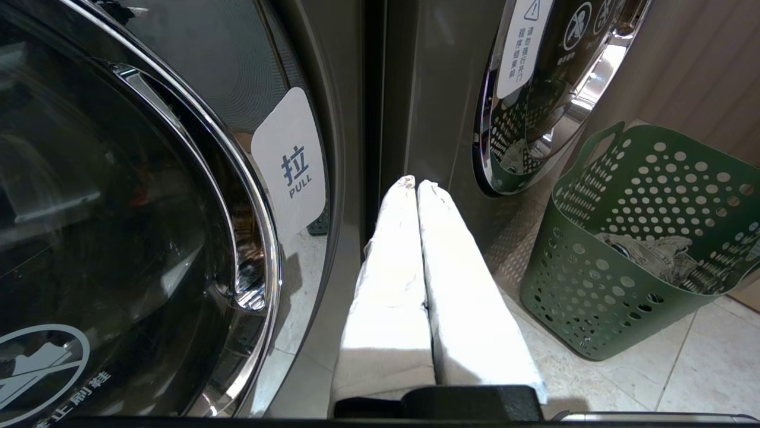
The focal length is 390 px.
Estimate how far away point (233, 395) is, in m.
0.305
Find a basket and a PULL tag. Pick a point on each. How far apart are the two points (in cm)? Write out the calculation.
Basket: at (594, 285), depth ≈ 62.0 cm
PULL tag: at (289, 160), depth ≈ 23.5 cm
Difference in the image plane ≈ 42.9 cm
Depth difference = 62.0 - 23.5 = 38.5 cm
Total distance = sqrt(difference in the image plane^2 + depth difference^2) = sqrt(42.9^2 + 38.5^2) = 57.6 cm
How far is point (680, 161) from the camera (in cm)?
75.9
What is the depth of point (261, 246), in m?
0.259
